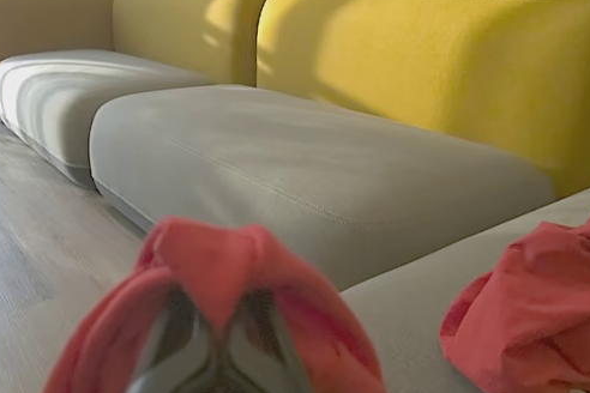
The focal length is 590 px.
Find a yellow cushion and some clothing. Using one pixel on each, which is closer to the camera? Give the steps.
Yellow cushion: pixel (518, 64), depth ≈ 115.3 cm
Clothing: pixel (571, 321), depth ≈ 43.2 cm
Comparison: 43.2 < 115.3
Answer: clothing
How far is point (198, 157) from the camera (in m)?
1.243
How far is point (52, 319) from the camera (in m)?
1.249
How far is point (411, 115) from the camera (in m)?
1.397
